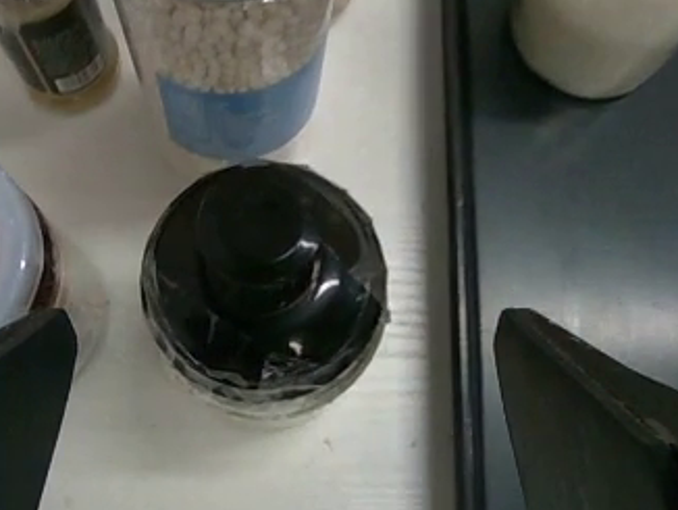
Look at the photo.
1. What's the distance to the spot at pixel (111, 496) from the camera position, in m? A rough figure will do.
Estimated at 0.27 meters.
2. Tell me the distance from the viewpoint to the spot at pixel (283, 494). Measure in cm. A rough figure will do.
Somewhere near 28 centimeters.
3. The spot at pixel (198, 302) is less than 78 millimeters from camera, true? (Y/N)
N
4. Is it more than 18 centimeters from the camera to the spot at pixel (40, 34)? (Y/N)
Y
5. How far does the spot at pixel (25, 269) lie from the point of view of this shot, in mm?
Roughly 196 millimeters from the viewpoint.
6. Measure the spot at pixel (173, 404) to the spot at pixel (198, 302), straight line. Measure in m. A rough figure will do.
That's roughly 0.11 meters.
